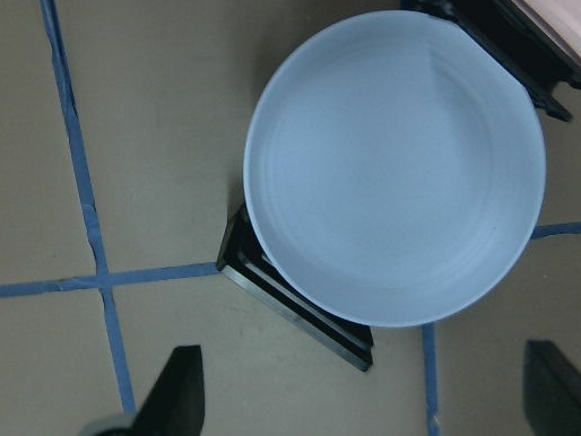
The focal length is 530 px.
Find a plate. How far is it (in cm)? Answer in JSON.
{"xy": [395, 172], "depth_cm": 37.4}
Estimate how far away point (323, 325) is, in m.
0.346
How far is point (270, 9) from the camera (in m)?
0.360
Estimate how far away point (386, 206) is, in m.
0.376
